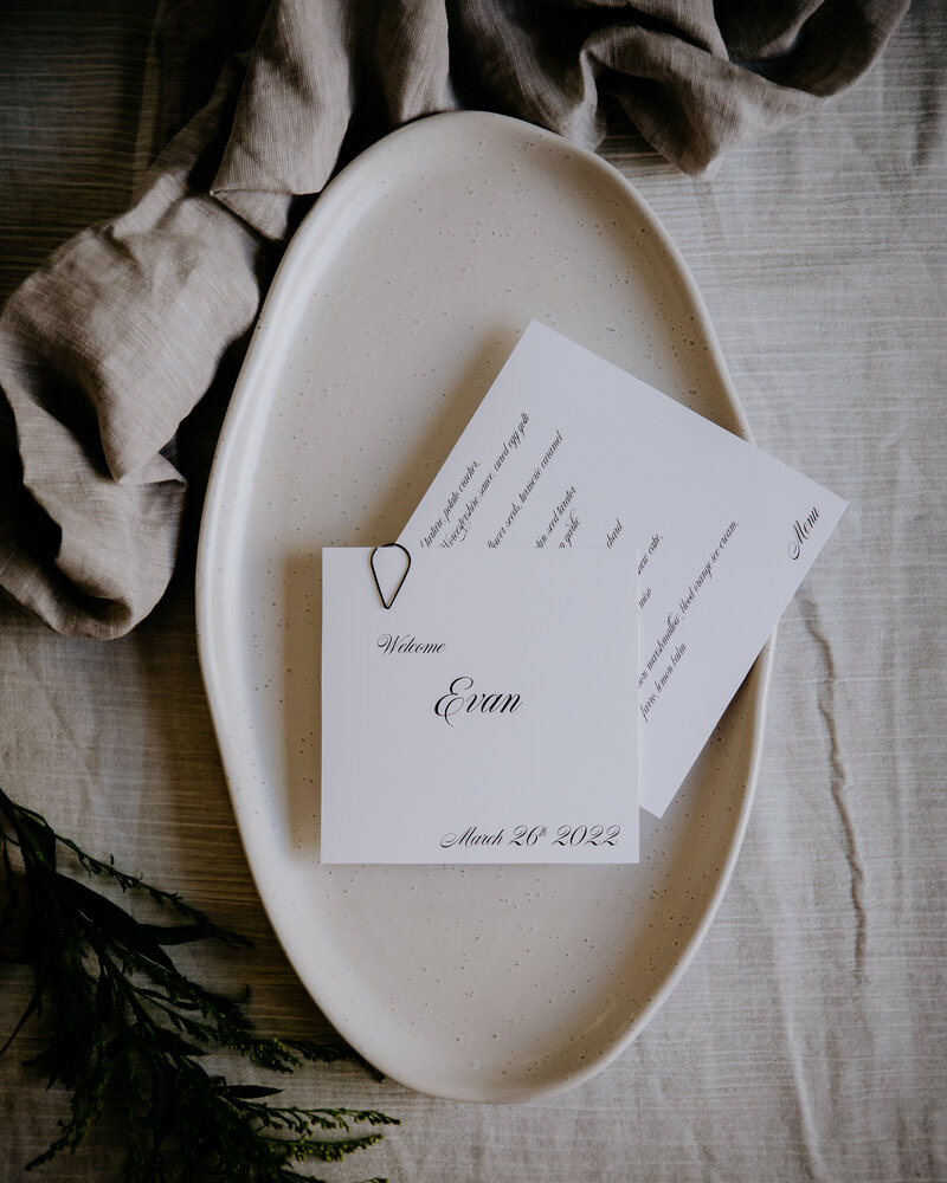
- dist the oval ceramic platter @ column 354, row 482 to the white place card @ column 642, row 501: 9.9 centimeters
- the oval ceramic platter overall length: 33.7 centimeters
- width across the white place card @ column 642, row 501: 12.9 centimeters
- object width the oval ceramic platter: 19.6 centimeters
